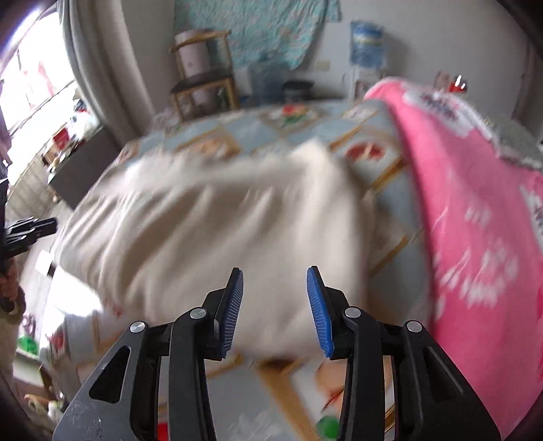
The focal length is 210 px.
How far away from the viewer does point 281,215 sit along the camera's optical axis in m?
0.260

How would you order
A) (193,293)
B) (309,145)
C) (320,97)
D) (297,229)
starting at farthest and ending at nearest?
(320,97)
(309,145)
(297,229)
(193,293)

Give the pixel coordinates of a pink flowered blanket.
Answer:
[475,203]

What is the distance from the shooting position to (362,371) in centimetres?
4.5

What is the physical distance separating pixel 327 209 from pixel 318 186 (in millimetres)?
31

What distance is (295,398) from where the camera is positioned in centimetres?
15.1

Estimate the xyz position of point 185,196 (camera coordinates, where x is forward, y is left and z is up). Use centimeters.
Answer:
(25.6, 12.1, 3.4)

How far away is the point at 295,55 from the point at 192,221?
1.727 meters

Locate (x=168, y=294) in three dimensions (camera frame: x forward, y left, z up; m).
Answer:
(0.195, 0.118, -0.078)

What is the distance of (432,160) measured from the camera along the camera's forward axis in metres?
0.276

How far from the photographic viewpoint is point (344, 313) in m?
0.074

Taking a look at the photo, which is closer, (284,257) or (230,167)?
(284,257)

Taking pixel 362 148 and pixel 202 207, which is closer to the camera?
pixel 202 207

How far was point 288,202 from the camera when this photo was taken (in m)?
0.269

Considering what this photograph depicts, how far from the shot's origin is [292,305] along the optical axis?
0.593ft

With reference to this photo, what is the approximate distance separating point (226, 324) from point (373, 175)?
0.288 metres

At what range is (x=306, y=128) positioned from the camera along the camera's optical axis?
41.1 cm

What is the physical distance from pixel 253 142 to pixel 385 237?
0.309 m
